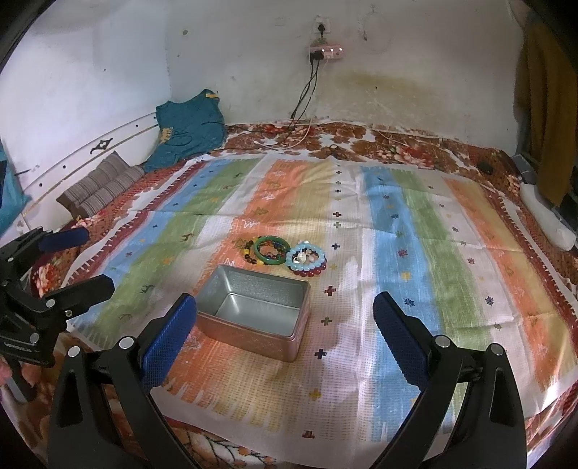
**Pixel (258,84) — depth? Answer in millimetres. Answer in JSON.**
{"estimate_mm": 985}

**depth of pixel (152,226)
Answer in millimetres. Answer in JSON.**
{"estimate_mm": 523}

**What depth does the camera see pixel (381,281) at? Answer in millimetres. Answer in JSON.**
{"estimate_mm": 365}

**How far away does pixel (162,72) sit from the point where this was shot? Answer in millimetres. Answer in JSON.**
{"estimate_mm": 945}

